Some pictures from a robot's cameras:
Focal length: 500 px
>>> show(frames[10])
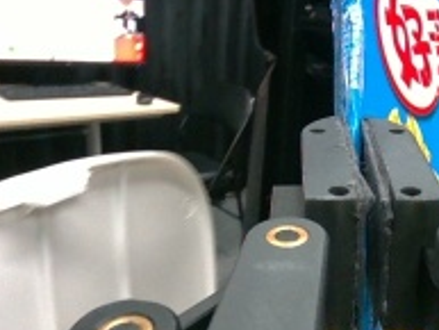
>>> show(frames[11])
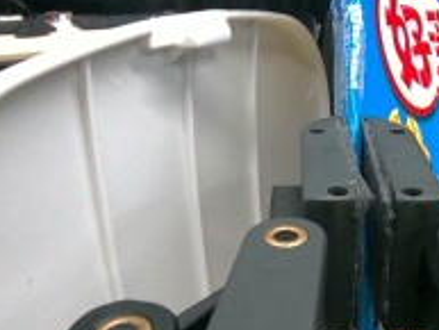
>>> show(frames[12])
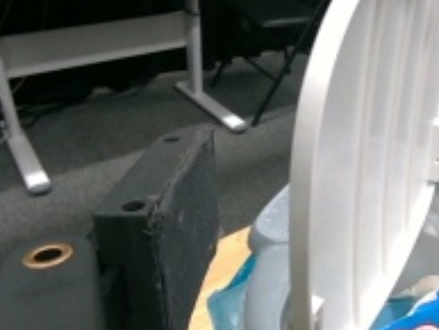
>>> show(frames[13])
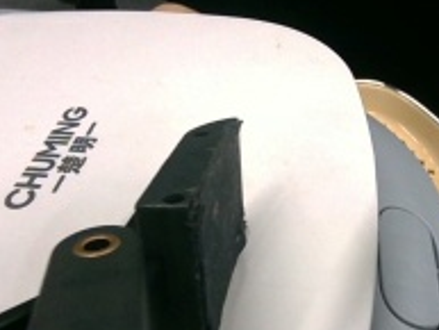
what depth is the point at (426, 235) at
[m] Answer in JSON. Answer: {"answer_m": 0.14}
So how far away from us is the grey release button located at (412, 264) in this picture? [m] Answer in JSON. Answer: {"answer_m": 0.13}
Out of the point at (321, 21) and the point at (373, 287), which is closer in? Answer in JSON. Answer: {"answer": "point at (373, 287)"}
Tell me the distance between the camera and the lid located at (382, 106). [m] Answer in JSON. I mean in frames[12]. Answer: {"answer_m": 0.16}
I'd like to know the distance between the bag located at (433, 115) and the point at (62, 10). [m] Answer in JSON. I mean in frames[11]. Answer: {"answer_m": 1.93}
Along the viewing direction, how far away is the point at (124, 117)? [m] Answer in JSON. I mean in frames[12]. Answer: {"answer_m": 2.19}
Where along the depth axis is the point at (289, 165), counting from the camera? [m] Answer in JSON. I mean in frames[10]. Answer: {"answer_m": 1.66}
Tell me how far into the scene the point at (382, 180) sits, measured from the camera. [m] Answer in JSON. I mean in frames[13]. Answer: {"answer_m": 0.16}
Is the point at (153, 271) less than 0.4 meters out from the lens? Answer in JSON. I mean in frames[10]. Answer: {"answer": true}
